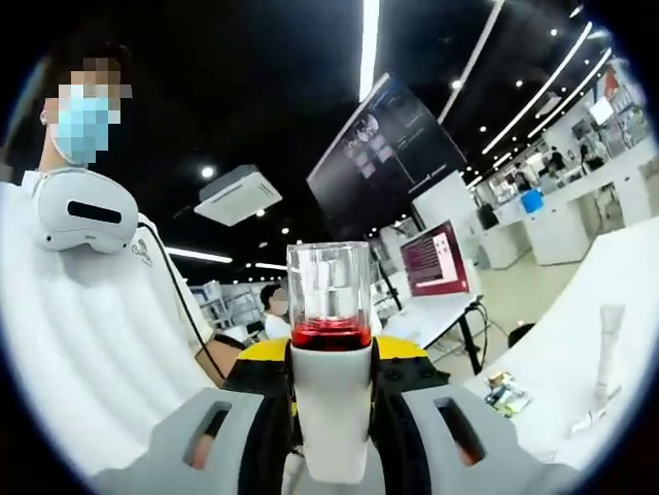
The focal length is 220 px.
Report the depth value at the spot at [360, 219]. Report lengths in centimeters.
77.2
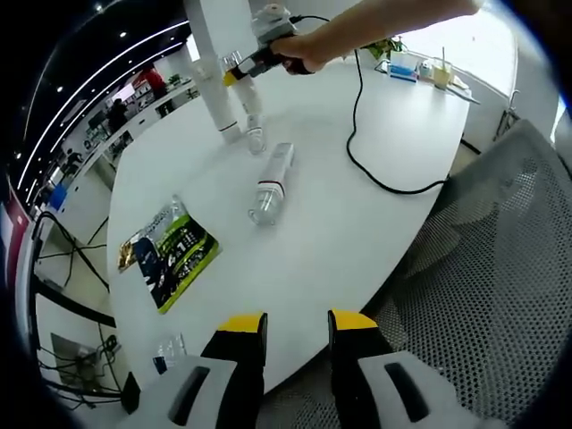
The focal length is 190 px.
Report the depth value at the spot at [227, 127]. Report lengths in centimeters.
30.6
